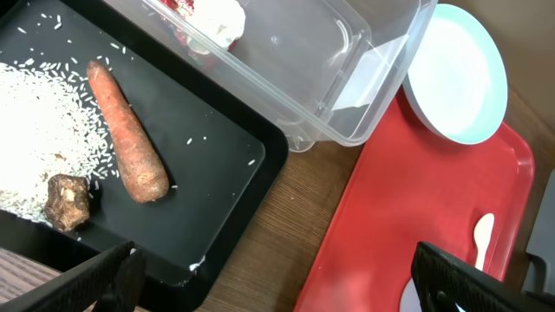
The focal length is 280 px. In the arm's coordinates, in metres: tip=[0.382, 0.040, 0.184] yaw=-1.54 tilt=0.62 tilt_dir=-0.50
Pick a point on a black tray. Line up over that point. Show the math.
Black tray: pixel (225, 198)
Spot straight below the gripper: (208, 202)
Offset right in the image ≈ 0.018 m
Offset up in the image ≈ 0.002 m
Image right, in the arm's axes = (cos(yaw), sin(yaw)) = (cos(-1.54), sin(-1.54)) = (0.031, -1.000)
Image up, in the arm's axes = (-sin(yaw), cos(yaw)) = (1.000, 0.031)
Move = offset right * image right + offset up * image up = 0.018 * (0.031, -1.000) + 0.002 * (1.000, 0.031) = (0.003, -0.018) m
New position = tip + move = (0.382, 0.040) + (0.003, -0.018) = (0.385, 0.022) m
Distance to move = sqrt(0.003^2 + (-0.018)^2) = 0.018 m
Lined up already (within 0.02 m)? 0.018 < 0.02, so yes
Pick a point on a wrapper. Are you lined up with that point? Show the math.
Wrapper: pixel (208, 16)
Spot straight below the gripper: (208, 202)
Offset right in the image ≈ -0.010 m
Offset up in the image ≈ 0.160 m
Image right, in the arm's axes = (cos(yaw), sin(yaw)) = (cos(-1.54), sin(-1.54)) = (0.031, -1.000)
Image up, in the arm's axes = (-sin(yaw), cos(yaw)) = (1.000, 0.031)
Move = offset right * image right + offset up * image up = -0.010 * (0.031, -1.000) + 0.160 * (1.000, 0.031) = (0.160, 0.015) m
New position = tip + move = (0.382, 0.040) + (0.160, 0.015) = (0.542, 0.055) m
Distance to move = sqrt(0.160^2 + 0.015^2) = 0.161 m
Lined up (within 0.02 m)? 0.161 >= 0.02, so no
